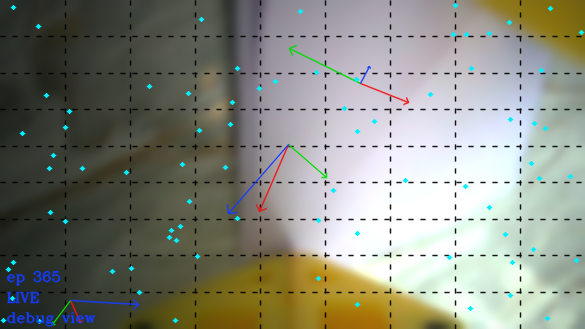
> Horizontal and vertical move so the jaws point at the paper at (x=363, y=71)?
1.4 cm right, 4.4 cm up.
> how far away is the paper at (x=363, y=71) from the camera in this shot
About 8.3 cm.
